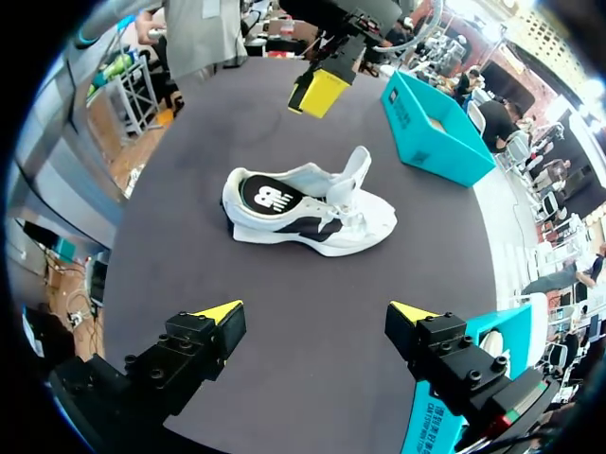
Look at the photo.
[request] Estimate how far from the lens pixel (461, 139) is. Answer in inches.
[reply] It's roughly 21.0 in from the lens.
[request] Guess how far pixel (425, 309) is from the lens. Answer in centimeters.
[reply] 33.5 cm or so.
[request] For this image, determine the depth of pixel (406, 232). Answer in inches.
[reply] The camera is 15.4 in from pixel (406, 232).
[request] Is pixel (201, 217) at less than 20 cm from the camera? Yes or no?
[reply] No
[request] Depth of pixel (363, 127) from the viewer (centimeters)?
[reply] 49.8 cm from the camera.
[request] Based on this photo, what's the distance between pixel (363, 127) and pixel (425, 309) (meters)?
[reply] That's roughly 0.489 m.
